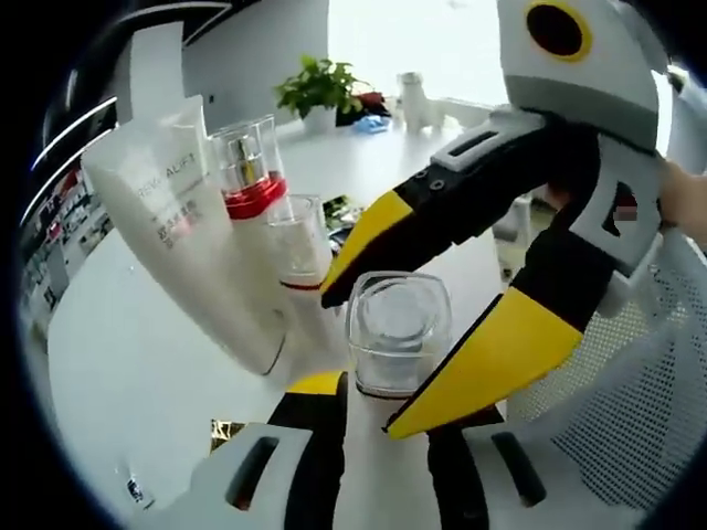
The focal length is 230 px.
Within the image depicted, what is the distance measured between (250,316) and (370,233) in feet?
0.26

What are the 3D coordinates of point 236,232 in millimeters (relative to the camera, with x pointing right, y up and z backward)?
(-67, 19, -96)

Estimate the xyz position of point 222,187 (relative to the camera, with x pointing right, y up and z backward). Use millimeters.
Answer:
(-71, 39, -86)

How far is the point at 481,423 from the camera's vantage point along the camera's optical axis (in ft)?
0.21

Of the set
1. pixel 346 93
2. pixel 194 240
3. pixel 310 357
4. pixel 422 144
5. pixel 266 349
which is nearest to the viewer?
pixel 194 240

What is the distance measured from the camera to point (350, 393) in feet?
0.50

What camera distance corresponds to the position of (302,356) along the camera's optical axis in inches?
6.85

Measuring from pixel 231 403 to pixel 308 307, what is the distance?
11.4 cm

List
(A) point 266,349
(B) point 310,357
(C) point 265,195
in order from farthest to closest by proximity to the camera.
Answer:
(B) point 310,357 > (A) point 266,349 > (C) point 265,195

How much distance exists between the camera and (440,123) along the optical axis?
843 mm

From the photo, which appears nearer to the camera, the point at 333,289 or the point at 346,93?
the point at 333,289

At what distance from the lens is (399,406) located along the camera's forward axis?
14.5cm

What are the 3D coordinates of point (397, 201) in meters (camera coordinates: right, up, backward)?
(0.007, 0.025, -0.081)

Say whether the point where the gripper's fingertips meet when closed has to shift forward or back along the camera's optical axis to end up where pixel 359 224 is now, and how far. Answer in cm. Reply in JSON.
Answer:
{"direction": "back", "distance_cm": 3.7}

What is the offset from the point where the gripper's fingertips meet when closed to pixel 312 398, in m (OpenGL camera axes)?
(-0.022, 0.002, 0.046)

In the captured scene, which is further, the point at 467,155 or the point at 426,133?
the point at 426,133

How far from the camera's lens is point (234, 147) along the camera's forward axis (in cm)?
8.4

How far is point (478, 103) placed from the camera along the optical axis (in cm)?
160.4

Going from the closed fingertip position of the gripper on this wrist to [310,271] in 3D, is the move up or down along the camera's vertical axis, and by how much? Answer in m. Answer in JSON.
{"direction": "up", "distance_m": 0.051}

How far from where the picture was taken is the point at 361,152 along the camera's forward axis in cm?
56.3

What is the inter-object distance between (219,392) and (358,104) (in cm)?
104.8

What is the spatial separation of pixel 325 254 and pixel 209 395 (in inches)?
6.36

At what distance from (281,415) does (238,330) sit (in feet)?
0.17

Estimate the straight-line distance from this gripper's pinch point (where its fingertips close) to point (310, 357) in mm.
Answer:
72

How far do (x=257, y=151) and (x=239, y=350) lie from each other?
0.10 meters

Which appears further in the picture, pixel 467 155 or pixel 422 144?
pixel 422 144

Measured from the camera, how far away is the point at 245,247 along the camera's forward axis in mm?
102
